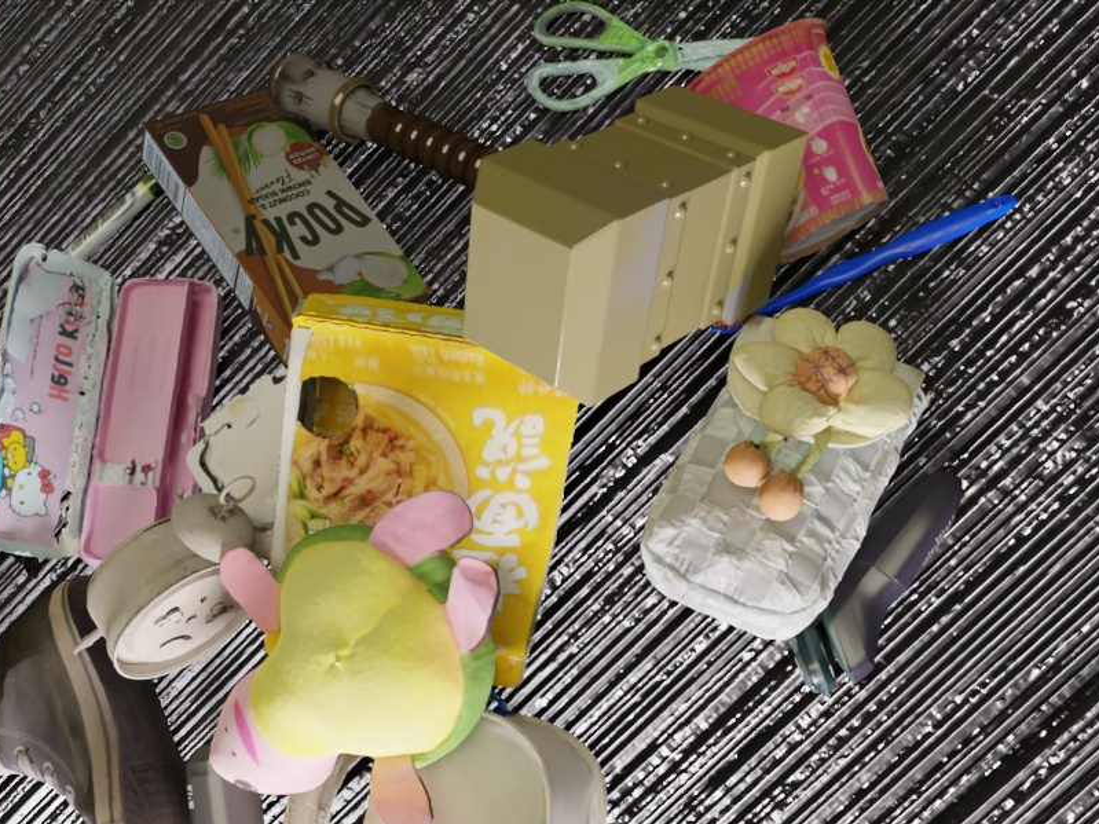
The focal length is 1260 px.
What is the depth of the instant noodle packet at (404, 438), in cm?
73.6
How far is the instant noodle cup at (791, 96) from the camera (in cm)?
72.5
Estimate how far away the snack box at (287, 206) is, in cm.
81.0
